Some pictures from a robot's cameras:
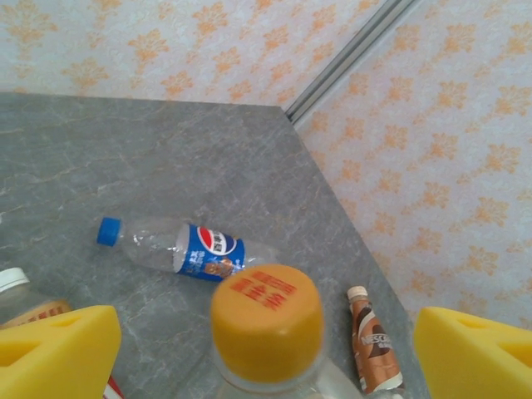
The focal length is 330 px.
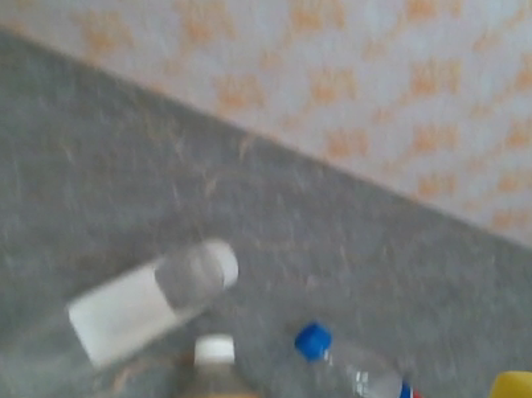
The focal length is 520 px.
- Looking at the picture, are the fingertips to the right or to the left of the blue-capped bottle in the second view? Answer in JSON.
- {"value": "left"}
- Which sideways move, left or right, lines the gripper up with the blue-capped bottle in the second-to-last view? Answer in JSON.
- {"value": "left"}
